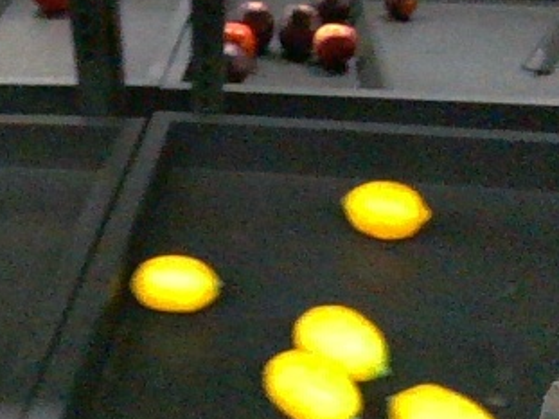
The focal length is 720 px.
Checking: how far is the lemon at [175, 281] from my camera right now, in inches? around 27.6 in
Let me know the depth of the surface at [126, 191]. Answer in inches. around 30.7 in
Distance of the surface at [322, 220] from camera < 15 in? no
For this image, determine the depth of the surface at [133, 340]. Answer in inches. around 26.4 in
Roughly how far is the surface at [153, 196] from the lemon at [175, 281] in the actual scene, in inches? around 6.8 in
